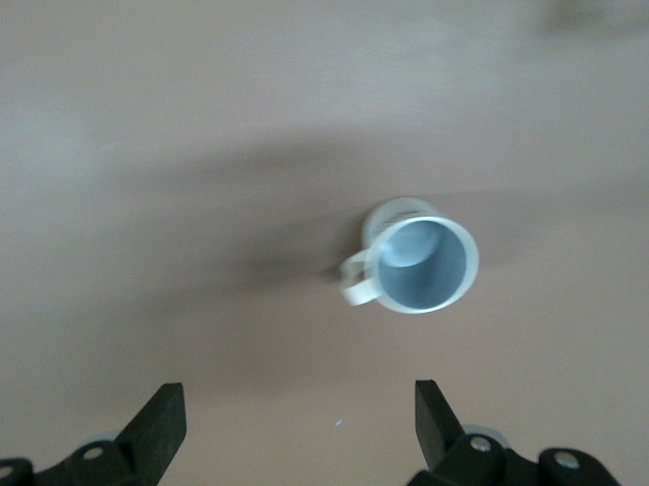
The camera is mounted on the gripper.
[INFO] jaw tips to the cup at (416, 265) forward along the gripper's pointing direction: 241 millimeters
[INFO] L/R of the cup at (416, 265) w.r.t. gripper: right
